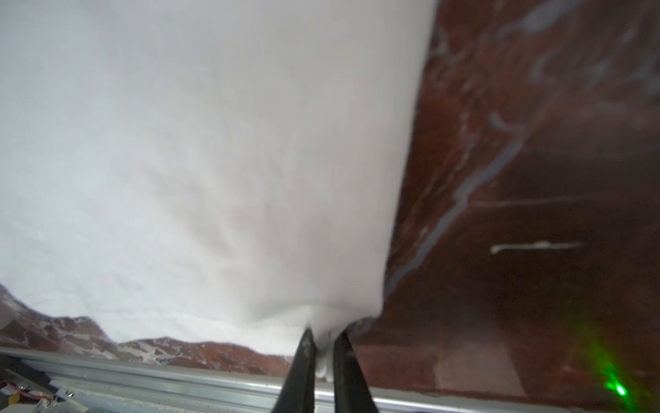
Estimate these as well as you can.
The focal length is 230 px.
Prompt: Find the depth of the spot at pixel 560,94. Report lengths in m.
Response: 0.039 meters.

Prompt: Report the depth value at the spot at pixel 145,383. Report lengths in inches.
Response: I'd say 8.0 inches.

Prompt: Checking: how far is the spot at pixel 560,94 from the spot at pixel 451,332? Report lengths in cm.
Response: Best guess: 7.1 centimeters.

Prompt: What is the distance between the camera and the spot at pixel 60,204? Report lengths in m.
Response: The spot at pixel 60,204 sits about 0.070 meters away.

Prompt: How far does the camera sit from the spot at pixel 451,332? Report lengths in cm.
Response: I'd estimate 8.0 centimeters.

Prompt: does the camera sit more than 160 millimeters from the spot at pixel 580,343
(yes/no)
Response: No.

